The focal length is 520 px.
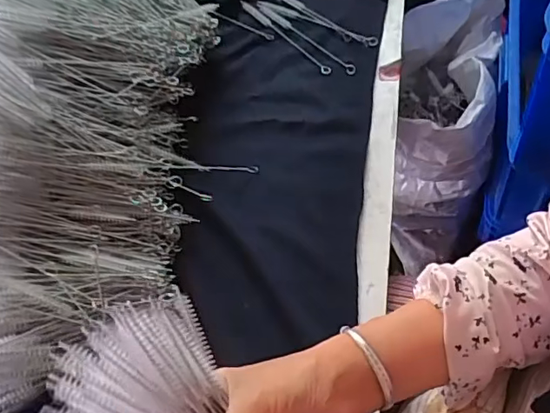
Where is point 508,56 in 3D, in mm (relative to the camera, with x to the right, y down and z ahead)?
(399, -253, 859)

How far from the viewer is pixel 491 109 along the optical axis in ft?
2.57

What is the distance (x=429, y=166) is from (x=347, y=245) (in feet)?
1.39

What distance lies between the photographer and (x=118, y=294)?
45.9cm

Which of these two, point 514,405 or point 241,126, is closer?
point 514,405

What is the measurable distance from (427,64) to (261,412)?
89.1cm

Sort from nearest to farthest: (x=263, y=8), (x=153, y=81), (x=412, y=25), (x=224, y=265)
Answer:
(x=224, y=265) < (x=153, y=81) < (x=263, y=8) < (x=412, y=25)

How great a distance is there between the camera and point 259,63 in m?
0.64

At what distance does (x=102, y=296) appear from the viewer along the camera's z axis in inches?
17.95

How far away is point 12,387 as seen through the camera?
1.396 ft

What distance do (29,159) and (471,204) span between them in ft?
2.64

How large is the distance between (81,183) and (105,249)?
0.06 meters

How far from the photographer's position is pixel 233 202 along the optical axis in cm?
53.9

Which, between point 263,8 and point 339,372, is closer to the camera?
point 339,372

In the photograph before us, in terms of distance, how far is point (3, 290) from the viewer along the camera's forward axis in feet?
1.45

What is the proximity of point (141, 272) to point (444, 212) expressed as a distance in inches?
29.42

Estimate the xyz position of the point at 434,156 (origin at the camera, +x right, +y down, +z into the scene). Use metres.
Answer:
(0.268, -0.081, 0.850)

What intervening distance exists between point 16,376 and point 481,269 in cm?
35.6

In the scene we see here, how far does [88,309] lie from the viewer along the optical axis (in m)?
0.45

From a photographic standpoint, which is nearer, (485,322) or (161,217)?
(485,322)

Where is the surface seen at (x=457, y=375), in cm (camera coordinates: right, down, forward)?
(12.5, 11.5, 33.2)

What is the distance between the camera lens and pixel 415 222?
1091mm

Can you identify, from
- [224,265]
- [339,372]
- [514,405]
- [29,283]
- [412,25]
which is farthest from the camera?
[412,25]
